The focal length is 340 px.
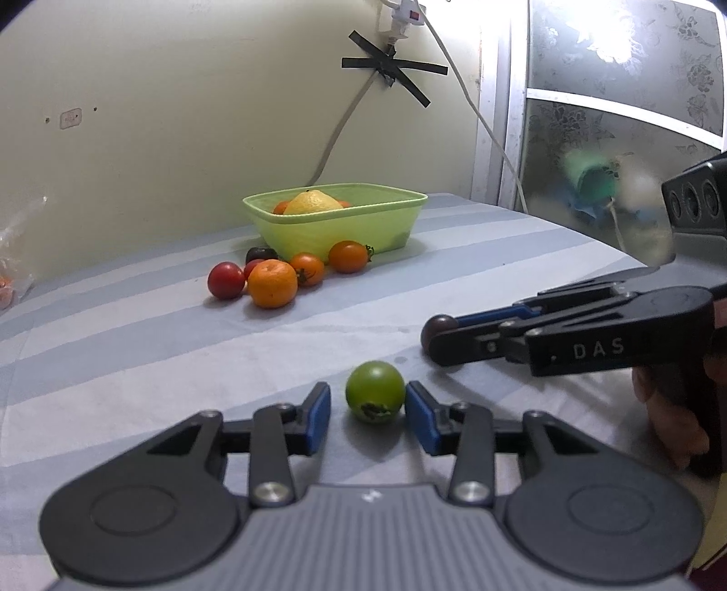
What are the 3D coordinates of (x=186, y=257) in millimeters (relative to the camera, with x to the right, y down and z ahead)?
(-225, -68, 362)

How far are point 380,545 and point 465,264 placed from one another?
0.31 metres

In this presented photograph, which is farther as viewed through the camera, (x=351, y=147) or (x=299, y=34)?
(x=351, y=147)

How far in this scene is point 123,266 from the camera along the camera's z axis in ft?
1.15

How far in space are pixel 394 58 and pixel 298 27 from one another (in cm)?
18.8

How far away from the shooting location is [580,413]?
0.535ft

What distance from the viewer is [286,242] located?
0.30 meters

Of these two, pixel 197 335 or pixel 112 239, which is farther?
pixel 112 239

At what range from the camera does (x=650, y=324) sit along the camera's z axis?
0.09 m

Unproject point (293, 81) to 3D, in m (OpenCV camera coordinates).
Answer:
(-0.120, -0.355, 0.421)

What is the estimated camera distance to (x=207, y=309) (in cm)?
25.1

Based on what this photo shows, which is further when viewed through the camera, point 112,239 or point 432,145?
point 432,145

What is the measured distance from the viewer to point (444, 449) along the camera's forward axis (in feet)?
0.34

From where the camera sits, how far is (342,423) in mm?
162

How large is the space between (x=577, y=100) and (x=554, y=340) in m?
0.65

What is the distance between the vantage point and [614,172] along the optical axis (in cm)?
48.4

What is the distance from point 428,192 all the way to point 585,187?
33.8cm

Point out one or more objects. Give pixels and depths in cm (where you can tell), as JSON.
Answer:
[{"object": "window", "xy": [614, 137]}, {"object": "green tomato", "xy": [375, 398], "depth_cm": 14.5}, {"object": "basket", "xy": [355, 230], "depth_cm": 31.1}]
